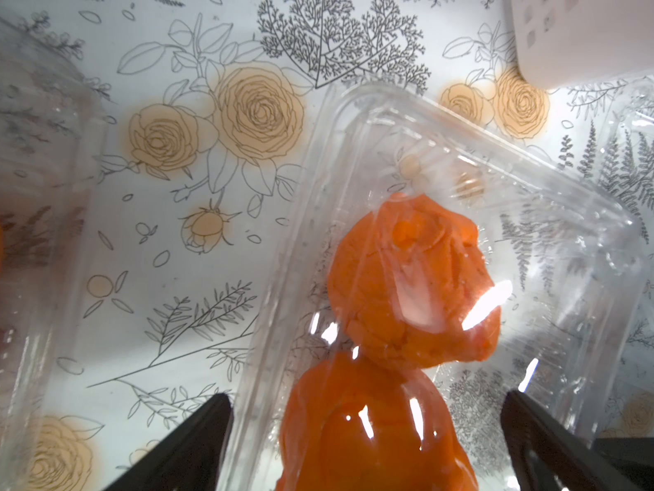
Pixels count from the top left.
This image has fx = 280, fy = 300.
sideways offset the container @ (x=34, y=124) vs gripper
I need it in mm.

Left 129 mm

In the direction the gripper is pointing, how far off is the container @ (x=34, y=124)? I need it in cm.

About 5.4 cm

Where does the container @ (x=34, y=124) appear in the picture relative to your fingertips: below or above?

Above

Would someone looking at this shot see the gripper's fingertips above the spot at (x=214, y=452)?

Yes

